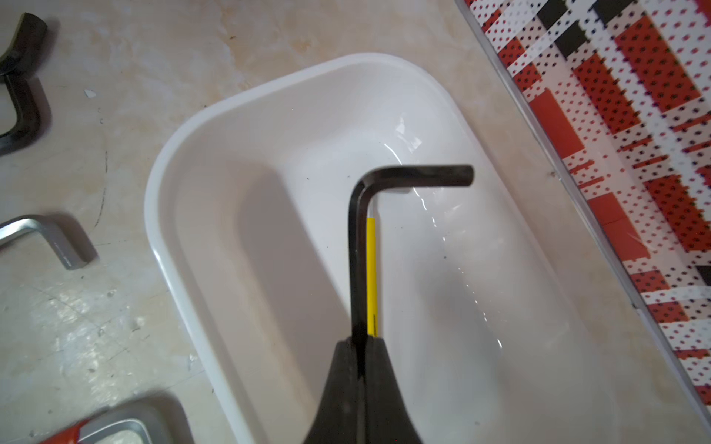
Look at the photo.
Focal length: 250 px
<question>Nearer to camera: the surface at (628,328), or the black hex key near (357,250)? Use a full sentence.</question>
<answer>In the depth comparison of the surface at (628,328) and the black hex key near (357,250), the closer one is the black hex key near (357,250).</answer>
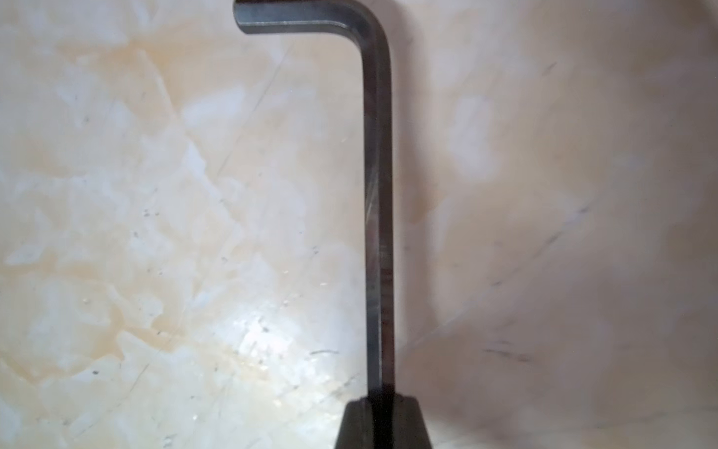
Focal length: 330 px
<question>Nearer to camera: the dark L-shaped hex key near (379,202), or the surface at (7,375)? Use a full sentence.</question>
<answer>In the depth comparison of the dark L-shaped hex key near (379,202) and the surface at (7,375), the closer one is the dark L-shaped hex key near (379,202).</answer>
